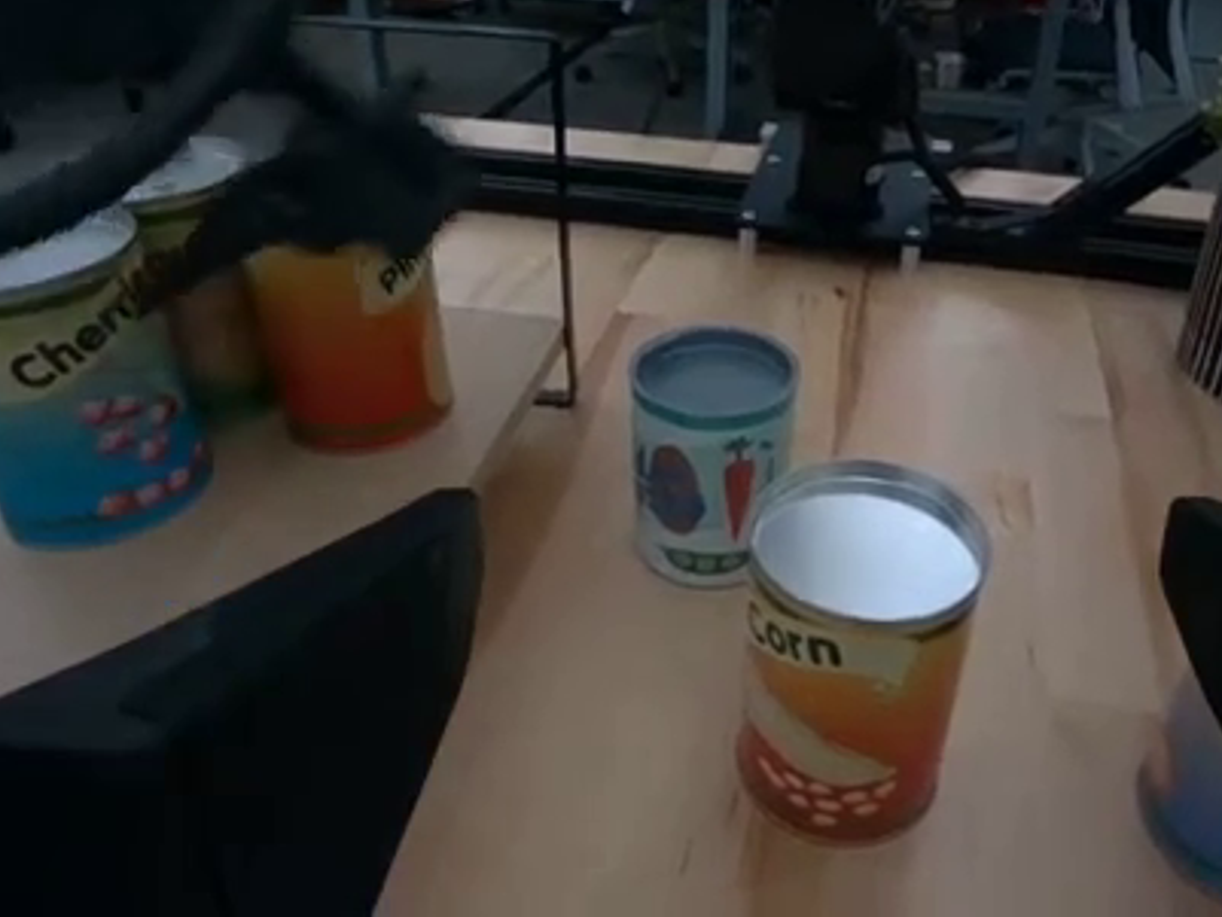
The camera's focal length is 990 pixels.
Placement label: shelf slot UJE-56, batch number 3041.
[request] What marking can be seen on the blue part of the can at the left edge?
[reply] It has small pinkish-red cherry-like shapes printed on it.
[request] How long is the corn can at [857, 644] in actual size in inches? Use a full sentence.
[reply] Based on the photo, the length of the corn can at [857, 644] is estimated at 4.6 inches.
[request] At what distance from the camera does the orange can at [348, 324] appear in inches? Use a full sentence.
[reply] The z-distance from the camera to the orange can at [348, 324] is 14.0 inches.
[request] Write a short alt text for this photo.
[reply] Several colourful food-themed cans stand on a wooden work surface, seen from a robot gripper's camera.
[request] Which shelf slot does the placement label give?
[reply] The label gives shelf slot UJE-56.
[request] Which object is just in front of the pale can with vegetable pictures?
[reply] The can labelled "Corn" is just in front of it.
